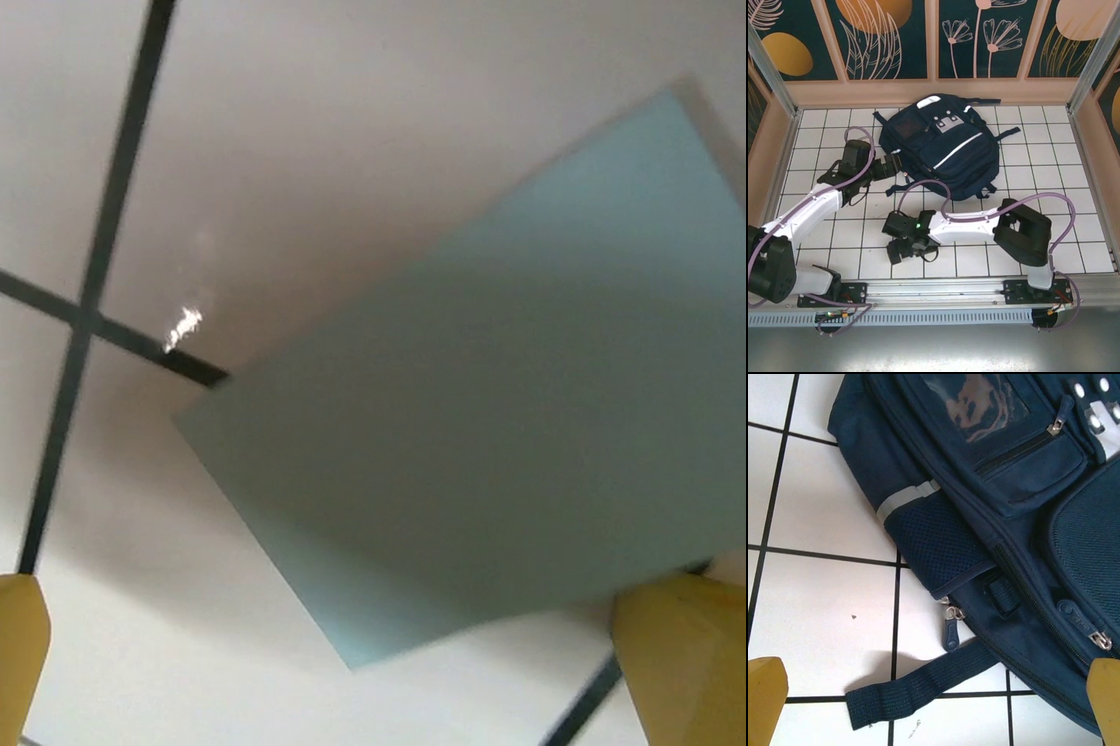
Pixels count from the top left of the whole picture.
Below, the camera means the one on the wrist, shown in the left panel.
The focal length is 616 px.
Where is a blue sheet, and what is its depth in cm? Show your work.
Location: (516, 405)
Edges: (433, 251), (652, 577)
Size in the image = √((652 - 433)² + (577 - 251)²) = 393 px
Physical size ≈ 5.6 cm
Depth = focal length · physical size / size in the image = 616 · 5.6 / 393 = 8.8 cm
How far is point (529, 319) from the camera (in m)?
0.082
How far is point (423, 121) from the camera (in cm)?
7.9
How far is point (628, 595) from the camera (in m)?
0.089
